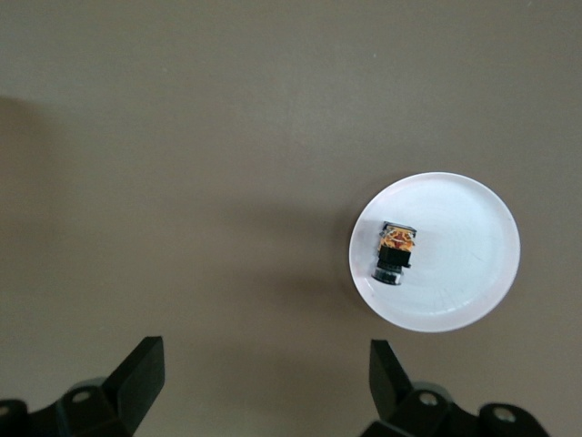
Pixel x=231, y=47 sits 39.4 cm from the camera.
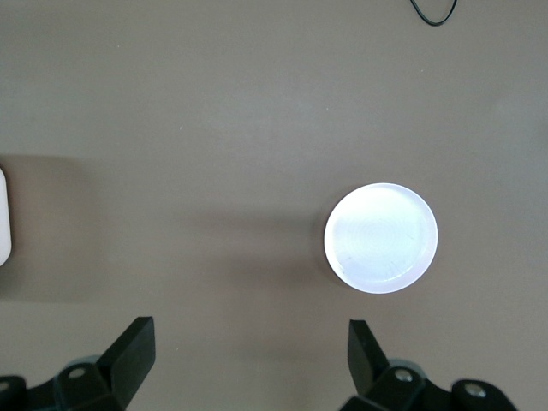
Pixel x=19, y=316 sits 58.8 cm from the camera.
